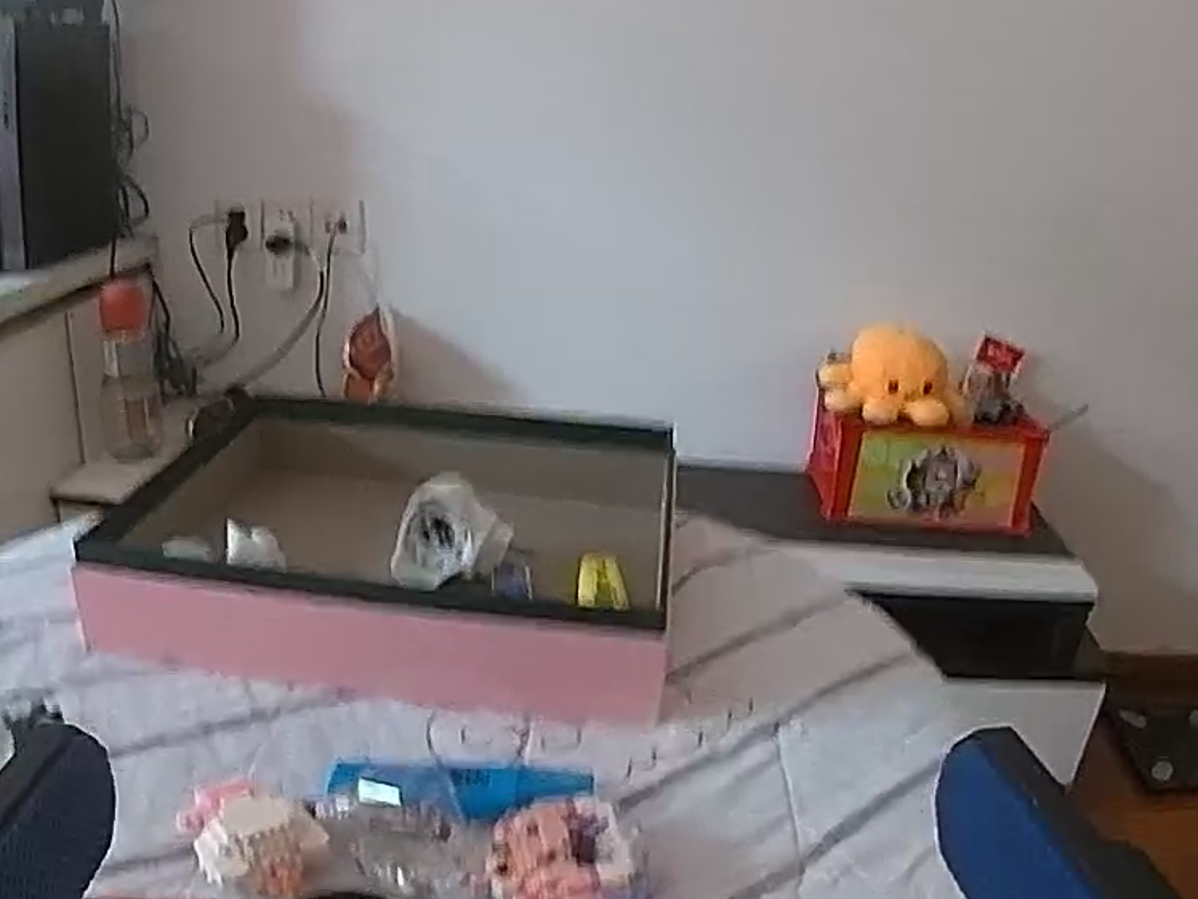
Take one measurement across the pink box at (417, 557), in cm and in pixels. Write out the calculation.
Actual size ≈ 30.8 cm
Edges: (87, 532), (667, 577)
Size in the image = √((667 - 87)² + (577 - 532)²) = 582 px
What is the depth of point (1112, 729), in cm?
149.8
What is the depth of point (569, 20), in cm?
137.4
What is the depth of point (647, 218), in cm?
145.8
